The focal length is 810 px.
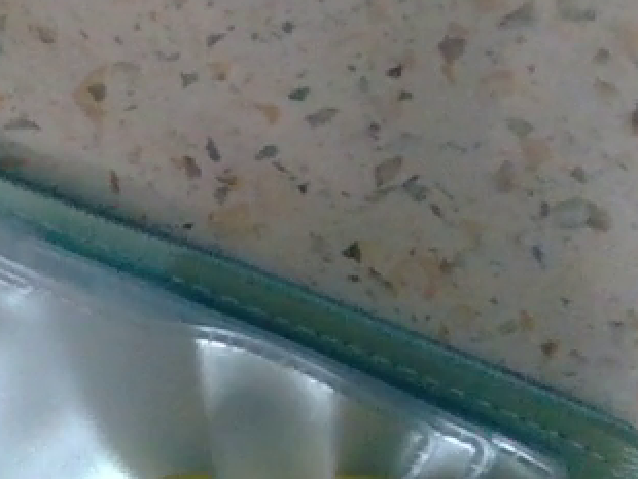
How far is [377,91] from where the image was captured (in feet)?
0.275

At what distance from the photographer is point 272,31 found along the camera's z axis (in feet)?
0.270

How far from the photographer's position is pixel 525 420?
9.3cm

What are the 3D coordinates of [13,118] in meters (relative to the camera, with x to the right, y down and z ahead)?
(-0.034, -0.013, 0.087)

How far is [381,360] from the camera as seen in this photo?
0.092 metres

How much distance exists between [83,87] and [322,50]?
0.086 ft

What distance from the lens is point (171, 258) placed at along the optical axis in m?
0.090

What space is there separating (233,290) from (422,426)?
26mm

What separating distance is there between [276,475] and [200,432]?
0.033 ft

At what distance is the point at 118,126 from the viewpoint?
8.6cm

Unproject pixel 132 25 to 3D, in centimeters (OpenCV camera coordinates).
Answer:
(-2.0, -2.3, 8.3)

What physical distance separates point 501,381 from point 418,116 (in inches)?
1.23

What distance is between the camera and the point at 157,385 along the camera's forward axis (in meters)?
0.090

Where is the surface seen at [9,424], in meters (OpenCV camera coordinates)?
(-0.036, 0.021, 0.091)

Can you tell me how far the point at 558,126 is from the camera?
8.4 centimetres

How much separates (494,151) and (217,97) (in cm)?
3.0

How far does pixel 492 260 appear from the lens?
0.089 meters

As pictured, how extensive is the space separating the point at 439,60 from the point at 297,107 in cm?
1.5
